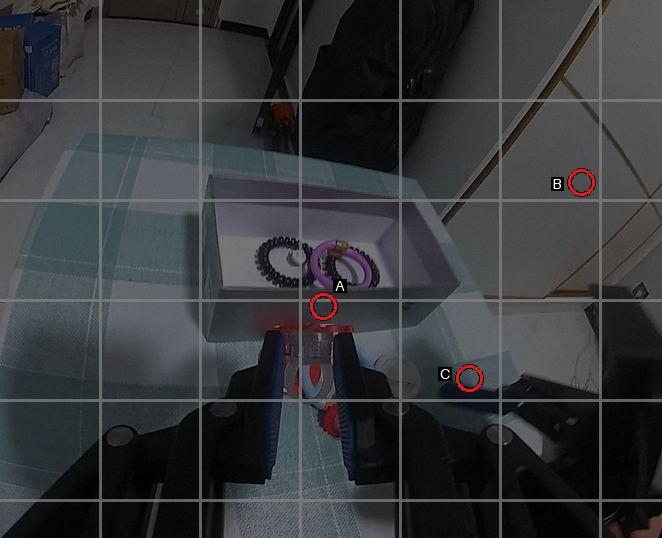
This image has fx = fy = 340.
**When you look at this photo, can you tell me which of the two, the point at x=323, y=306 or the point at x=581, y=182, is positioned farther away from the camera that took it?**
The point at x=581, y=182

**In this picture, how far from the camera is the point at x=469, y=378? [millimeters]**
About 279 mm

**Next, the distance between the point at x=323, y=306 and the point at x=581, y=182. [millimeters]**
About 658 mm

